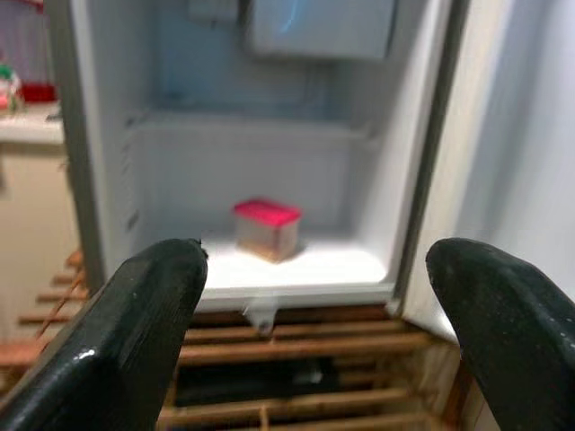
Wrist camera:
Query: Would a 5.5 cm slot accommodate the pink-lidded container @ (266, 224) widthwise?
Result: no
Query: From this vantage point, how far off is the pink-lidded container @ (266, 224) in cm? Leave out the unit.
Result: 49.4
